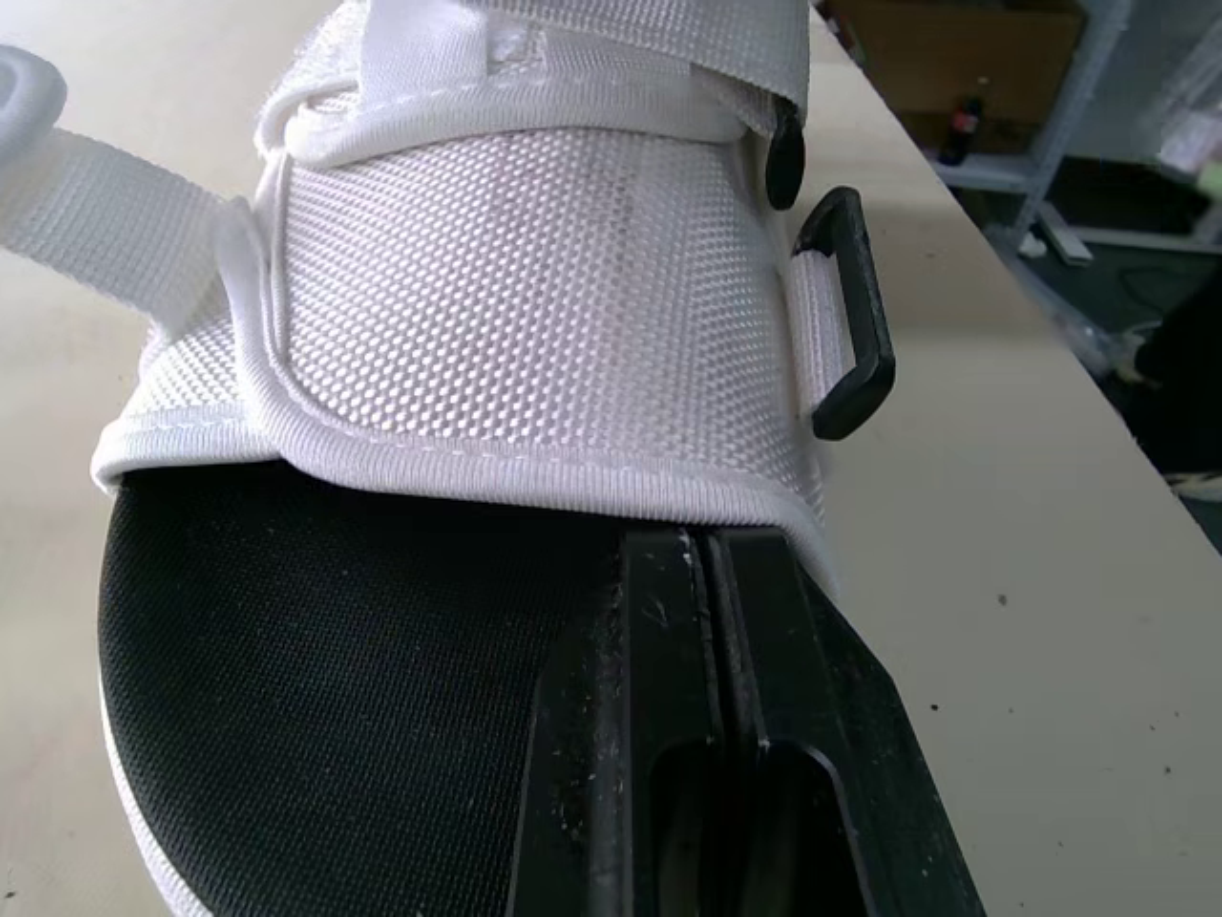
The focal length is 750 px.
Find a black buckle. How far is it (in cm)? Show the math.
Location: (787, 151)
Edge pixels: (779, 209), (794, 103)
Apparent size = √((794 - 779)² + (209 - 103)²) = 107 px
Physical size ≈ 1.8 cm
Depth = focal length · physical size / apparent size = 750 · 1.8 / 107 = 12.6 cm
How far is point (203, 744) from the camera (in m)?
0.090
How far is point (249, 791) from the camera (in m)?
0.087
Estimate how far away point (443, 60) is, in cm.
11.7
